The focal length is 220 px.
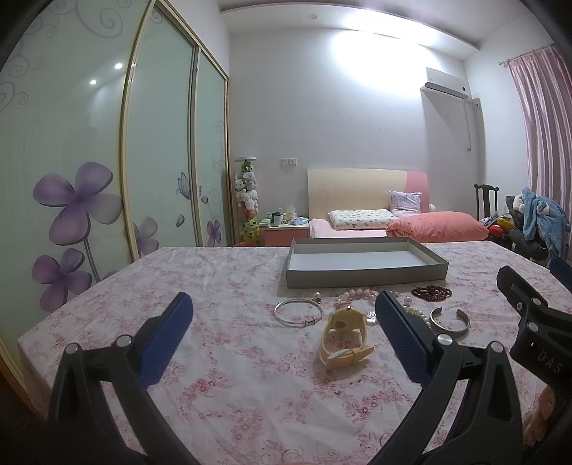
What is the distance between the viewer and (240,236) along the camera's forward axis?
8.001 ft

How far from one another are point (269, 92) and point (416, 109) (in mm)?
1820

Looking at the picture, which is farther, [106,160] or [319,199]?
[319,199]

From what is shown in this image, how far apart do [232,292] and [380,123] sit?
8.393ft

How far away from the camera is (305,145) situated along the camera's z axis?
228.1 cm

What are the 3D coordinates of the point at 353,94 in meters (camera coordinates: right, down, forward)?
(0.784, -1.615, 2.103)

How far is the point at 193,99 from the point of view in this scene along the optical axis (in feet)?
4.582

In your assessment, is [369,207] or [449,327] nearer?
[449,327]

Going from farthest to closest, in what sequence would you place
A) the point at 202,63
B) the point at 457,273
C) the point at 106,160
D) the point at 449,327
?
1. the point at 202,63
2. the point at 106,160
3. the point at 457,273
4. the point at 449,327

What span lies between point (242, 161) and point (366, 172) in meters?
1.345

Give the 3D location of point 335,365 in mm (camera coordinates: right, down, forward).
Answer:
(51, 135, 192)

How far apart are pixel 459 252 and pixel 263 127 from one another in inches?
90.46

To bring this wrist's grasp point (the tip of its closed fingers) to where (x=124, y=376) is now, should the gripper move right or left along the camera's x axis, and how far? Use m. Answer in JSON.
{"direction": "left", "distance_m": 0.049}

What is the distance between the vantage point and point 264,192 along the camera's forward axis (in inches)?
95.33

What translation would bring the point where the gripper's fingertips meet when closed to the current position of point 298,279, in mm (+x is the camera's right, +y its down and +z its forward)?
(23, 44, 244)

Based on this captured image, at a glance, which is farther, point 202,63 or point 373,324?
point 202,63

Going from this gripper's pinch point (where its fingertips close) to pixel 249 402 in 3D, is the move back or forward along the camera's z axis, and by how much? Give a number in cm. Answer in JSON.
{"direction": "forward", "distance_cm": 2.5}

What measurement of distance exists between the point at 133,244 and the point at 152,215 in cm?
27.2

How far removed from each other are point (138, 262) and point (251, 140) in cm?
211.6

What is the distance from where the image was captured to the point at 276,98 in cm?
217.9

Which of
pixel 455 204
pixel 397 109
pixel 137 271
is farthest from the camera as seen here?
pixel 455 204

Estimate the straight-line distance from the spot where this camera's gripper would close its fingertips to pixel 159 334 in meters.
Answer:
0.078

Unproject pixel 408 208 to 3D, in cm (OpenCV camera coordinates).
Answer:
(135.1, -27.7, 214.2)

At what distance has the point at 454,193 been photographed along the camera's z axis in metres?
2.234

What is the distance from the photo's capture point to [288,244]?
2173 mm

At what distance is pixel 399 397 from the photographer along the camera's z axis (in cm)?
14.2

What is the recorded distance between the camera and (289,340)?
247mm
